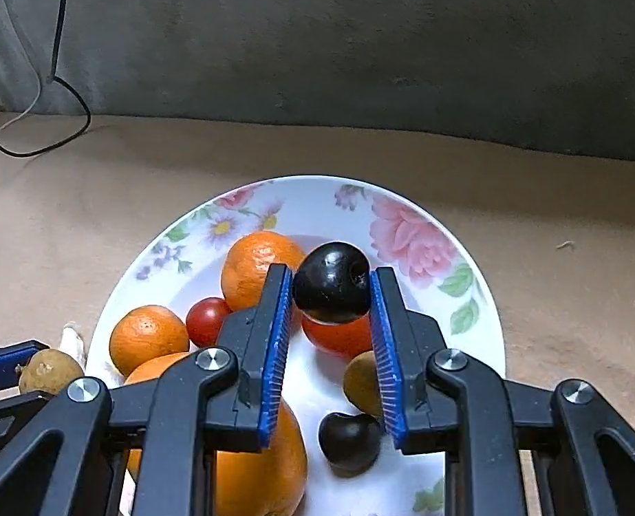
Estimate depth: the spot at pixel x=474, y=382.
(a) 3.7 cm
(b) 7.6 cm
(c) 1.8 cm
(d) 0.9 cm
b
Can you tell me which is farther away, the spot at pixel x=320, y=70 or the spot at pixel x=246, y=349?
(a) the spot at pixel x=246, y=349
(b) the spot at pixel x=320, y=70
b
camera to the spot at pixel x=157, y=314 distance pls
(a) 25.7 cm
(b) 17.2 cm
b
So which is further, the spot at pixel x=120, y=424 or the spot at pixel x=319, y=106?
(a) the spot at pixel x=120, y=424
(b) the spot at pixel x=319, y=106
b
Depth estimate for the spot at pixel x=422, y=323, please.
(a) 9.8 cm
(b) 19.9 cm
(c) 28.5 cm
(d) 14.0 cm
a
